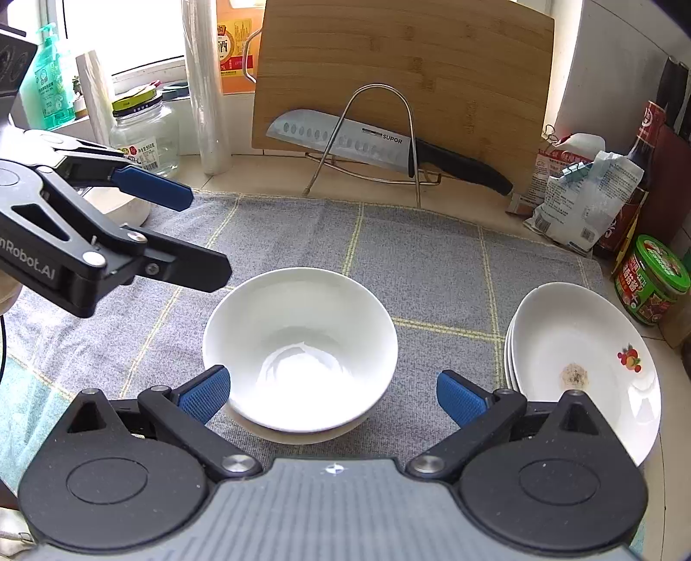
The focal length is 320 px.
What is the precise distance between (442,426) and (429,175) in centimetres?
27.5

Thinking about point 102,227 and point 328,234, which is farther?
point 328,234

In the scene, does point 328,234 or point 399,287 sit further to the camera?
point 328,234

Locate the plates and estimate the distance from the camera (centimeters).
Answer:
[582, 367], 21.5 centimeters

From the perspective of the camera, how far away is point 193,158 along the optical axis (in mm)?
480

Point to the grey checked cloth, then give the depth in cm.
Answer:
(423,267), 31.5 cm

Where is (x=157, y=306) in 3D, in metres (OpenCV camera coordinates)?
(-0.168, 0.011, 0.272)

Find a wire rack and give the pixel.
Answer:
[379,137]

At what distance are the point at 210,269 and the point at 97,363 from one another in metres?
0.204

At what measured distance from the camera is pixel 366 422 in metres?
0.212

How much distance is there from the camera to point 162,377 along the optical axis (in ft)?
0.740

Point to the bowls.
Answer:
[301, 345]

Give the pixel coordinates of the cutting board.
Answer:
[401, 81]

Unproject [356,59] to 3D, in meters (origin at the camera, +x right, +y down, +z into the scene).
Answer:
(0.025, -0.270, 0.294)

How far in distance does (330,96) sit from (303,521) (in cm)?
38.7

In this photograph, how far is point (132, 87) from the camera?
48.6cm

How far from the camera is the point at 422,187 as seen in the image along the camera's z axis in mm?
415

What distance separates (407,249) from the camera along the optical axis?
331mm

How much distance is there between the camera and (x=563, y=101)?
0.991 feet

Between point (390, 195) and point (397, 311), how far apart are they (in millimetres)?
184

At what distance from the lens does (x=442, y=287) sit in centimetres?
29.6

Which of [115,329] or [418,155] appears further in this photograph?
[418,155]
